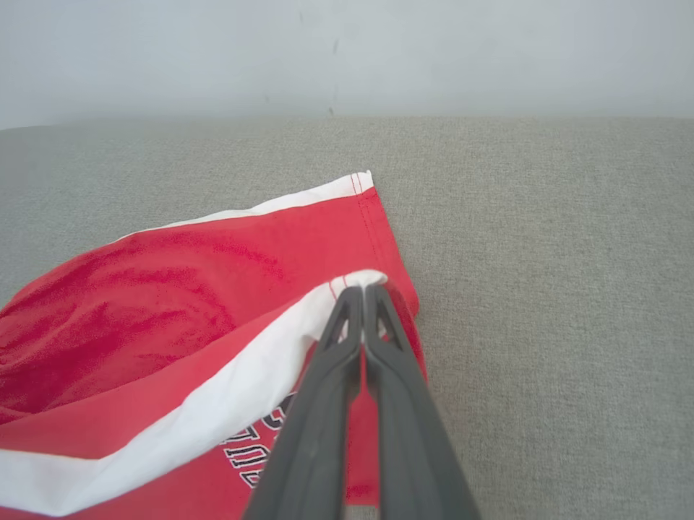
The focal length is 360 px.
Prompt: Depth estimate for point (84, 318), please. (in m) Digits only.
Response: 0.251

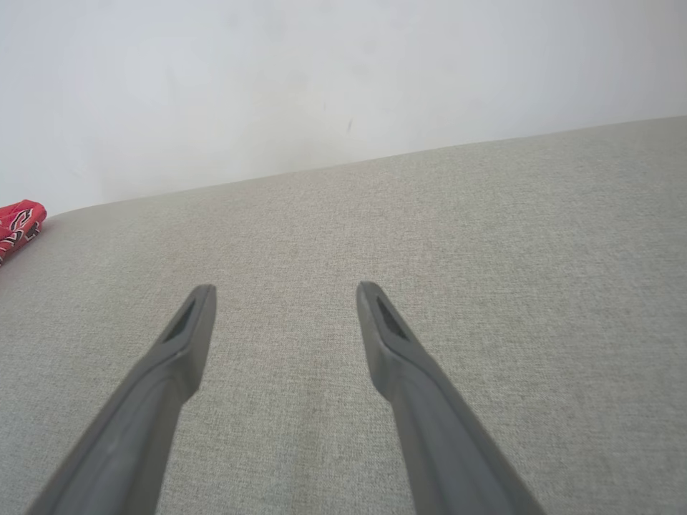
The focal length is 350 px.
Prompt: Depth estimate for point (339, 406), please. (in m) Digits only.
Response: 0.189

